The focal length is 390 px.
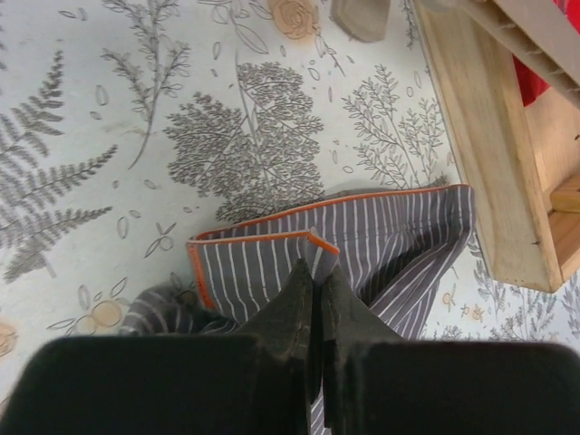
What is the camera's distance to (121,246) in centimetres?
19.2

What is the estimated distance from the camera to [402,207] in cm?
25.6

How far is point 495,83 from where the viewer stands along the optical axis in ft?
0.759

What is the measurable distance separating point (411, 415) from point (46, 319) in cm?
19.4

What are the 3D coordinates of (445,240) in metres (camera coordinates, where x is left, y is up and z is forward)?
(-0.107, -0.016, 0.263)

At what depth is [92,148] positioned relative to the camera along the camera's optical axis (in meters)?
0.183

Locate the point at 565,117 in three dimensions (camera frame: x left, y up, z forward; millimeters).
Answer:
(-251, 92, 339)

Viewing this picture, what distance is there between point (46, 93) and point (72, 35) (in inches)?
1.08

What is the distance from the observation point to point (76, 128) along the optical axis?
18.0 centimetres

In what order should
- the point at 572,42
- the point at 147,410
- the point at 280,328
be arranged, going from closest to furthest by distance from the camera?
the point at 147,410 → the point at 280,328 → the point at 572,42

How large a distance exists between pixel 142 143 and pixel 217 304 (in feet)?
0.275

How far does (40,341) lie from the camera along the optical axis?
0.180 meters

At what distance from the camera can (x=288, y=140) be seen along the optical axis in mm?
225

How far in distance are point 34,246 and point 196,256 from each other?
6.7 centimetres

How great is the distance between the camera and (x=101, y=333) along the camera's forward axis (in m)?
0.191

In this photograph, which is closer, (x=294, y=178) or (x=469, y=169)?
(x=294, y=178)

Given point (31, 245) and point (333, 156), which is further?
point (333, 156)
